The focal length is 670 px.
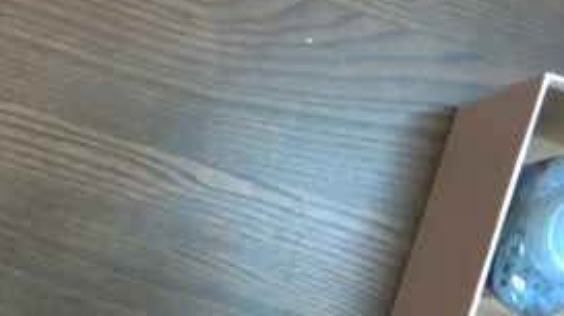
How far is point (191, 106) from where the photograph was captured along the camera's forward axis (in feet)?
1.354

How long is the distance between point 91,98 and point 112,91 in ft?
0.043

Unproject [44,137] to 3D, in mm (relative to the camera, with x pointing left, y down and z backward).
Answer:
(145, -13, -397)

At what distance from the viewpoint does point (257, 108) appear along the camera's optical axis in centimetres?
41.9

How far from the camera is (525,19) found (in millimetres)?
453

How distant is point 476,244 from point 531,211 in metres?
0.033

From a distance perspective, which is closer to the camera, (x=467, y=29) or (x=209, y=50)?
(x=209, y=50)

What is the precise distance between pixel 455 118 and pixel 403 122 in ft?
0.109

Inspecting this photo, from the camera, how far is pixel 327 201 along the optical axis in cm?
42.1

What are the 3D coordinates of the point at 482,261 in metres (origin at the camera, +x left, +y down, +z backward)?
(-0.094, 0.049, -0.328)

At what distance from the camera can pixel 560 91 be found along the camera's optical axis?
34.8 centimetres

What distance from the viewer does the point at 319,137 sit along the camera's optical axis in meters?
0.424

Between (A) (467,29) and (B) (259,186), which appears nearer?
(B) (259,186)

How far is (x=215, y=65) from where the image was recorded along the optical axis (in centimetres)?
41.8

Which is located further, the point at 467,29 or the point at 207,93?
the point at 467,29

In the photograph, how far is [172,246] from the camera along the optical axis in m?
0.403

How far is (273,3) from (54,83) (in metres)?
0.146

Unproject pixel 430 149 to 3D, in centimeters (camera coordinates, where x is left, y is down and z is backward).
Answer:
(-9.2, -0.5, -43.5)

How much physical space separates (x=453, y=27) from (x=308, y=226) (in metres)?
0.159

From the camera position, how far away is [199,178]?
409 millimetres

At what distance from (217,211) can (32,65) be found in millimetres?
145
